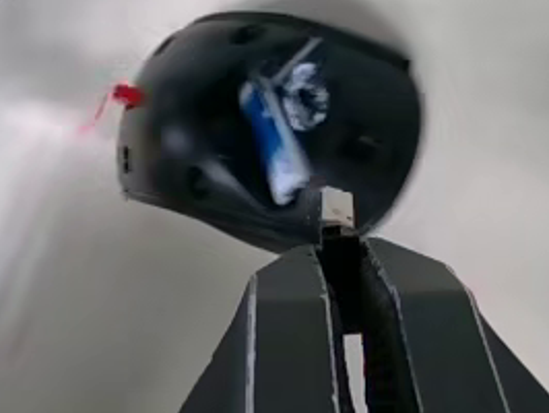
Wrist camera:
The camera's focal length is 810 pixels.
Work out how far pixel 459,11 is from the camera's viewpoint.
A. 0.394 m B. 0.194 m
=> B
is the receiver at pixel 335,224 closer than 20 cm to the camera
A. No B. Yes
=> B
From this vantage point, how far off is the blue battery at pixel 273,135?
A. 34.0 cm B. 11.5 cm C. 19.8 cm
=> C
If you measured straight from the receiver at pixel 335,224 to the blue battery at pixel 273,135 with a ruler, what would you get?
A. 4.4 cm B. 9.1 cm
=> B
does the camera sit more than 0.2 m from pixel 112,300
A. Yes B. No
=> A
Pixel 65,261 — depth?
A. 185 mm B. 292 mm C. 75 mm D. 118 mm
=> B
